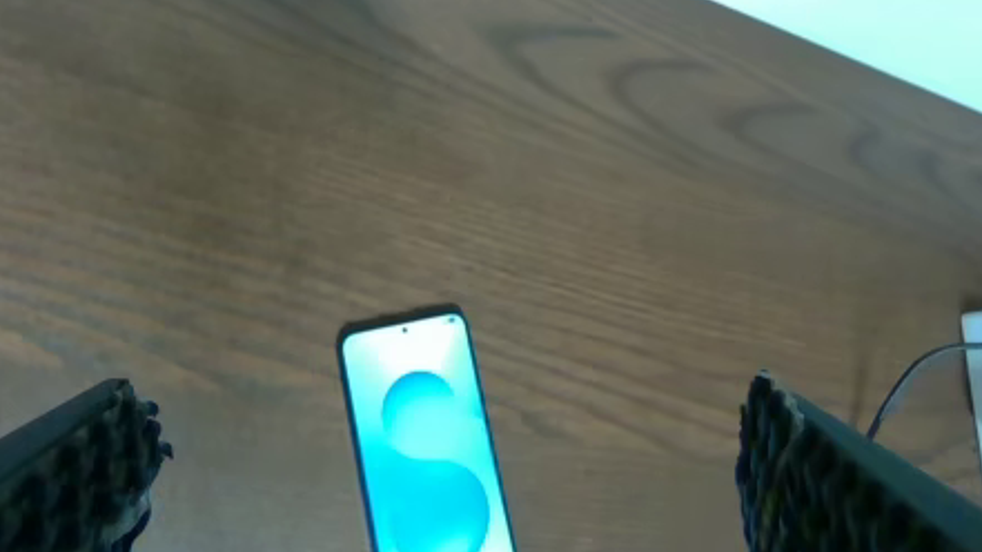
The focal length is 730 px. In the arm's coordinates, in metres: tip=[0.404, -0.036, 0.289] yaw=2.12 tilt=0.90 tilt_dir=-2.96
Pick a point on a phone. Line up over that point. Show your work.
Phone: pixel (437, 510)
Where the gripper would land: (200, 442)
Gap right in the picture ≈ 0.121 m
Gap up in the picture ≈ -0.032 m
Picture right, in the arm's axes = (cos(yaw), sin(yaw)) = (cos(2.12), sin(2.12)) = (-0.522, 0.853)
Picture up, in the arm's axes = (-sin(yaw), cos(yaw)) = (-0.853, -0.522)
Move = gap right * picture right + gap up * picture up = 0.121 * (-0.522, 0.853) + (-0.032) * (-0.853, -0.522) = (-0.036, 0.120) m
New position = tip + move = (0.404, -0.036) + (-0.036, 0.120) = (0.368, 0.084) m
Length of the move = sqrt((-0.036)^2 + 0.120^2) = 0.125 m
Lined up before moving (within 0.02 m)? 0.125 >= 0.02, so no
